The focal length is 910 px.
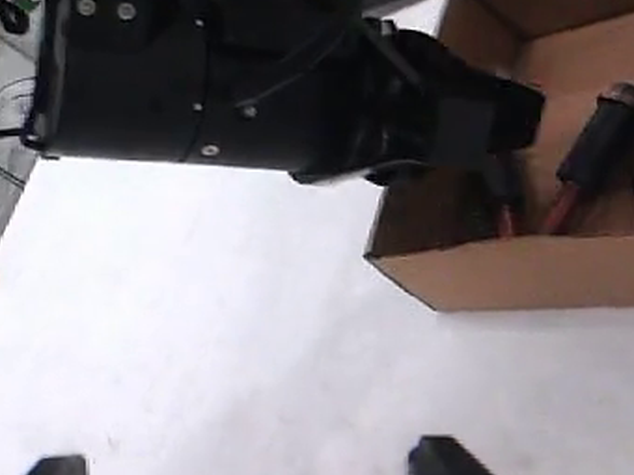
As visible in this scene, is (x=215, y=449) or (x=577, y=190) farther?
(x=215, y=449)

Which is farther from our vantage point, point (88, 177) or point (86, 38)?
point (88, 177)

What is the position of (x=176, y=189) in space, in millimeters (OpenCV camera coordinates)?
(-98, -34, 632)

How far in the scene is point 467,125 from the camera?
32.7cm

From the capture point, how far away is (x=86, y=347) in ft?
1.97

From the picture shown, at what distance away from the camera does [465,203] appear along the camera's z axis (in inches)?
16.73

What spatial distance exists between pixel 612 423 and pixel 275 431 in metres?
0.16

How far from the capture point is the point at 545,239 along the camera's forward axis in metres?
0.33

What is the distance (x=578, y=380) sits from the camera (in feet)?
1.14

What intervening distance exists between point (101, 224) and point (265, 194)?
18.6 centimetres

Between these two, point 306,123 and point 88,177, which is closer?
point 306,123

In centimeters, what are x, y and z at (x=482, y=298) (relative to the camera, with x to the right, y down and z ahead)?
(6.7, 2.5, 38.5)

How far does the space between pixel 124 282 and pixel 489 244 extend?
33.0 centimetres

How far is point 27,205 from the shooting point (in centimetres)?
80.3

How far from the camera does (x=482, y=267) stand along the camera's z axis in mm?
361

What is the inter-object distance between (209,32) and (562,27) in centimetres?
22.7

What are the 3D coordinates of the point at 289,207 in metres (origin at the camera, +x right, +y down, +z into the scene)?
(-0.016, -0.017, 0.526)

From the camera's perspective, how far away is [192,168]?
0.63 metres

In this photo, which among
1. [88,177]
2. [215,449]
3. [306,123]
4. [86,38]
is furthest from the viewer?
[88,177]

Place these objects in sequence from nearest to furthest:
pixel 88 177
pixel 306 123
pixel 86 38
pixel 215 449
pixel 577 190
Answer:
pixel 86 38, pixel 306 123, pixel 577 190, pixel 215 449, pixel 88 177

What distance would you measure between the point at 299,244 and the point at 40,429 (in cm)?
22.3

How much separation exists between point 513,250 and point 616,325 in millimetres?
48

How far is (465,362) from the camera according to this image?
38.6 centimetres
